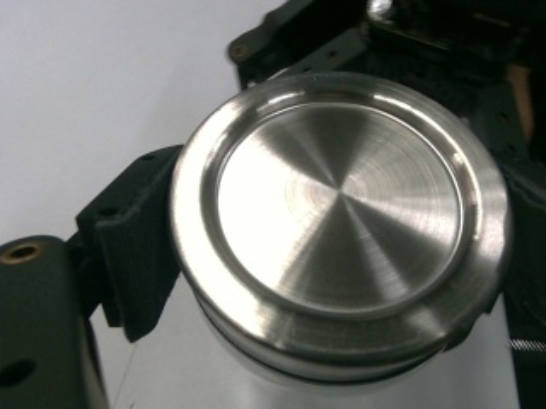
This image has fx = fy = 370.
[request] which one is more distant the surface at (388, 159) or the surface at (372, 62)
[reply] surface at (372, 62)
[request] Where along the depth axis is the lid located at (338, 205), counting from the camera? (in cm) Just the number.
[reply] 8.1
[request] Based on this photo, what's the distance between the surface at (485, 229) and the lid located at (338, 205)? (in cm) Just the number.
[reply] 3.2
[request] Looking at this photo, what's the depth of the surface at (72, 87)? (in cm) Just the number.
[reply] 30.3
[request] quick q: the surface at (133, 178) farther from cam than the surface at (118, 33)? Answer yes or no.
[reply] No
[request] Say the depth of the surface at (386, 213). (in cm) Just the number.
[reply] 7.9
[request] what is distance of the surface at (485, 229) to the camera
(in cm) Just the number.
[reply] 7.5
